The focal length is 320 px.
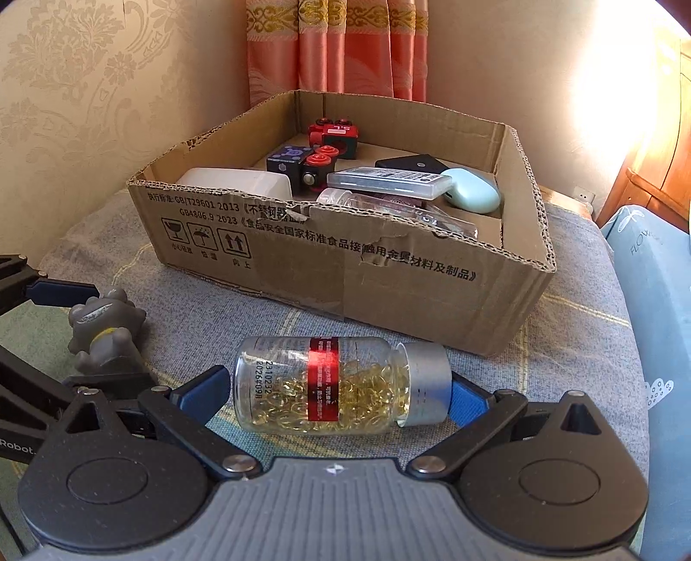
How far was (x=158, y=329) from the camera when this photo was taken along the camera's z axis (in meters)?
0.188

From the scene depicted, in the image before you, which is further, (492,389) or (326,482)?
(492,389)

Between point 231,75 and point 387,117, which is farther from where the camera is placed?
point 231,75

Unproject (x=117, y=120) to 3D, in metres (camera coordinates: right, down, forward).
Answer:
(-0.267, -0.217, 0.284)

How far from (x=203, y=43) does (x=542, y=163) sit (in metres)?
0.993

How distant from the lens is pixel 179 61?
325mm

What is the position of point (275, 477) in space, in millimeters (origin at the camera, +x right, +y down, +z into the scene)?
(-11, 34, 53)

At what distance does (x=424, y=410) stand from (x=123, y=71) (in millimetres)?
453

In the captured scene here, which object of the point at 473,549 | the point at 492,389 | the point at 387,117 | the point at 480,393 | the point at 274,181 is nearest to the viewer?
the point at 473,549

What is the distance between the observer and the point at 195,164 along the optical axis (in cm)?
22.3

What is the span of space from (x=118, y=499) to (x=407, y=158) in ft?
1.076

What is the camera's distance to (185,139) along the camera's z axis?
407 mm

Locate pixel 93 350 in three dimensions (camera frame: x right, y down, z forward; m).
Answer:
(-0.130, 0.029, 0.136)

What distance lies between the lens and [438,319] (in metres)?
0.161

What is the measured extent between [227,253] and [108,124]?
29.1cm

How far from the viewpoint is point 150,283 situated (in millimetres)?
212

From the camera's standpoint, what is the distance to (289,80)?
425mm

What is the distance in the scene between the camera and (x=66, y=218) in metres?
0.266

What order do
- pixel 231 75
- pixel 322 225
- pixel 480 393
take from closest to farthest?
pixel 480 393 → pixel 322 225 → pixel 231 75

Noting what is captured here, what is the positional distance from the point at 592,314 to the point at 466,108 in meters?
0.861

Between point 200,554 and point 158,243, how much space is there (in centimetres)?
21.5

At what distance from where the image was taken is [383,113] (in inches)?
12.22

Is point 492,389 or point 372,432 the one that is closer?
point 372,432
